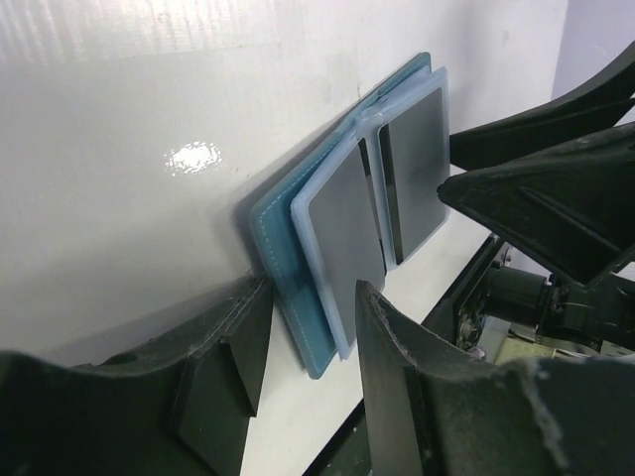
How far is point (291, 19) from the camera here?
0.445 feet

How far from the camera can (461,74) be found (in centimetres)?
26.7

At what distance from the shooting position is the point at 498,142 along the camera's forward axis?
0.758 feet

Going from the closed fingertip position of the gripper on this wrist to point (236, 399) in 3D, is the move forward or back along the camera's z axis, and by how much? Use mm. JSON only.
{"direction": "back", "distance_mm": 54}

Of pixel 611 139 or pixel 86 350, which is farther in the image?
pixel 611 139

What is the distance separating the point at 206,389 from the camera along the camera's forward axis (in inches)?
2.80

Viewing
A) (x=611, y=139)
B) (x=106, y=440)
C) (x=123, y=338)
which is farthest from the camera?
(x=611, y=139)

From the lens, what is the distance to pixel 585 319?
1.221 ft

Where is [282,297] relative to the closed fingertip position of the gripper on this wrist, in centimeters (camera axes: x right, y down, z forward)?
(-1.0, 0.6, 0.6)

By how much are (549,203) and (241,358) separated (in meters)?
0.154

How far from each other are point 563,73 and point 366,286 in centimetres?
61.5

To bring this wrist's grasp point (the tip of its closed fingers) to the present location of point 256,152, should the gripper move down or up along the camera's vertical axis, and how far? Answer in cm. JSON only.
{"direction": "up", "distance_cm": 4.8}

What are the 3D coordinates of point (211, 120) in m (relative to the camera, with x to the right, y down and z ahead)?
(-0.033, -0.038, 0.121)

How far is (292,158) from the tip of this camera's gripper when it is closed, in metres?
0.049

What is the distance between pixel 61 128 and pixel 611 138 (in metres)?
0.204

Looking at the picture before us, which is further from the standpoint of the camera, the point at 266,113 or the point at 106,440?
the point at 266,113

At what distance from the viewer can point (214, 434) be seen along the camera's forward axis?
0.077 m

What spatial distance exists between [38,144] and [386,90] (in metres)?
0.150

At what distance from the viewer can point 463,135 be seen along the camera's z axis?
9.30 inches

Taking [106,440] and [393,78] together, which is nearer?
[106,440]

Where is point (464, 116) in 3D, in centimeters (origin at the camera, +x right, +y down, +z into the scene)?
(11.2, -9.5, 29.2)

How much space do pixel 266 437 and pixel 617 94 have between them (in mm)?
254

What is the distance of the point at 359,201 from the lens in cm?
17.2

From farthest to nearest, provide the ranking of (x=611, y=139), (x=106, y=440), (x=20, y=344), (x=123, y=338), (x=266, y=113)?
(x=611, y=139)
(x=266, y=113)
(x=123, y=338)
(x=20, y=344)
(x=106, y=440)

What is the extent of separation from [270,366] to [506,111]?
351mm

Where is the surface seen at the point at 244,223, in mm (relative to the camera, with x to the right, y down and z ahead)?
(-27, -7, 141)

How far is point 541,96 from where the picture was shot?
50.1 cm
